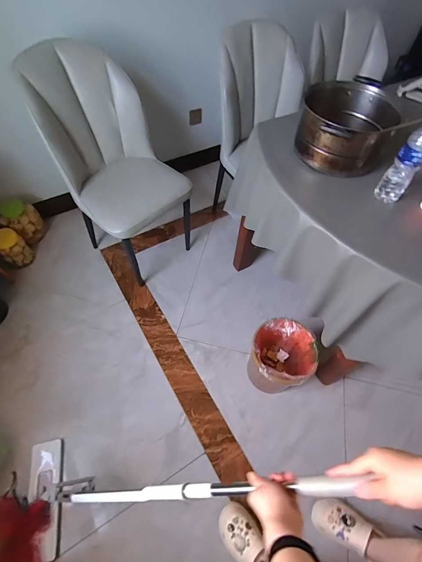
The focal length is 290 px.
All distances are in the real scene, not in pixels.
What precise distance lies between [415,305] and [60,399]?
1.32 metres

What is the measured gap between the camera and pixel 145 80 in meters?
1.63

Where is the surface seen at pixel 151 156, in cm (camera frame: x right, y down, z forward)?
(-28.0, -58.7, 133.8)

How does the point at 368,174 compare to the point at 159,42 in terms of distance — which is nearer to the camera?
the point at 368,174

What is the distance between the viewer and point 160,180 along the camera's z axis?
4.457 ft

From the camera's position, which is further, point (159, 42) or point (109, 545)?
point (159, 42)

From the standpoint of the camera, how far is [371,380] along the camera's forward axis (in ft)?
4.22

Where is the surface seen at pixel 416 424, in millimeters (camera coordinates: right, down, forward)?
(818, 574, 1137)

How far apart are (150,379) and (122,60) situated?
5.413ft

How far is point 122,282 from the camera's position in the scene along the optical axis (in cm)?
153.4

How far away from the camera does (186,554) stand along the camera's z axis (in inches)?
38.31

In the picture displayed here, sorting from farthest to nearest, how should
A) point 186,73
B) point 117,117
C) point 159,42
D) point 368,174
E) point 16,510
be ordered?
1. point 186,73
2. point 159,42
3. point 117,117
4. point 16,510
5. point 368,174

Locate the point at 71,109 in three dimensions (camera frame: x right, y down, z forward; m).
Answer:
(-0.550, -0.677, 1.127)

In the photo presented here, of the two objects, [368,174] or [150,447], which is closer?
[368,174]

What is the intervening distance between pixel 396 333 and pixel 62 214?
5.752ft

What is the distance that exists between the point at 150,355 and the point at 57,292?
592 millimetres

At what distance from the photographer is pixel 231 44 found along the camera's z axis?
1.13m

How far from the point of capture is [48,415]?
1.16 metres

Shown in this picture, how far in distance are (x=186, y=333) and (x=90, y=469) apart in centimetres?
64.2

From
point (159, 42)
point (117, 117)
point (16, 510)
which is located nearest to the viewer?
point (16, 510)

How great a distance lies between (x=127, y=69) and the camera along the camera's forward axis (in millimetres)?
1583

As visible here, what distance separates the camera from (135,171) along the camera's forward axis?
4.414 ft

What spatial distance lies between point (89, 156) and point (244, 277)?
3.099 ft
